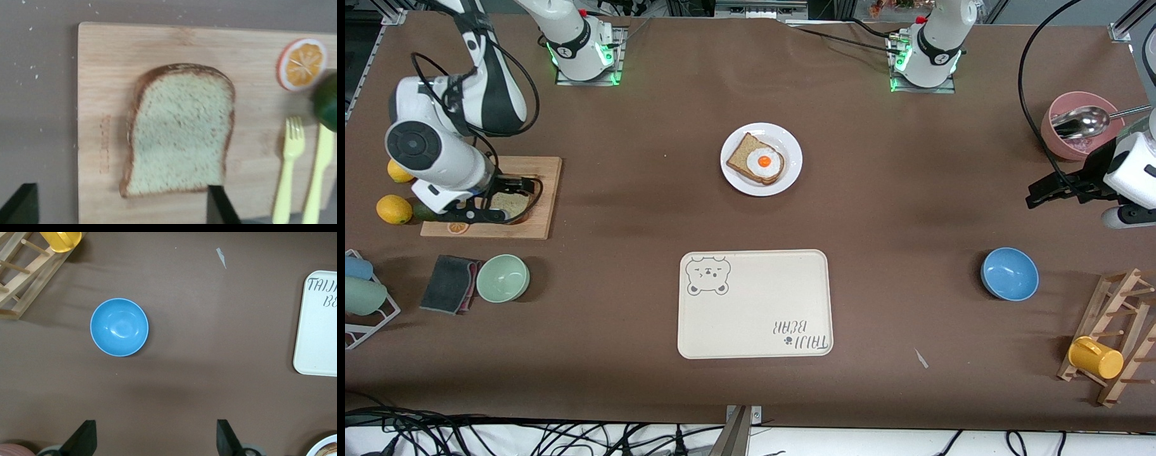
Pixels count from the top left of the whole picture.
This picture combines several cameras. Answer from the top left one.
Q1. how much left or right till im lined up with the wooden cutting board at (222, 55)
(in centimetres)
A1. Right by 8.9 cm.

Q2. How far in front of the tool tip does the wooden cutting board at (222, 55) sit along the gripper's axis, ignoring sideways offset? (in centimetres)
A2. About 14.8 cm.

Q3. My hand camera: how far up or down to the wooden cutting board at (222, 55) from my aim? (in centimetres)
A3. Up by 7.1 cm.

